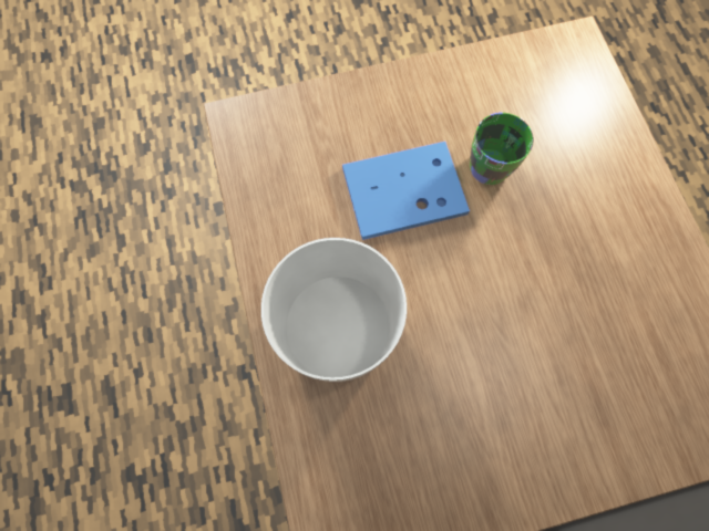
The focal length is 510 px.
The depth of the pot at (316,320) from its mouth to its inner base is 12.9 cm.
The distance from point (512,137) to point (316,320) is 40.4 cm.
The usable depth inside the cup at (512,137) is 8.5 cm.
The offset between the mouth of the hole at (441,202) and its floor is 0.8 cm.
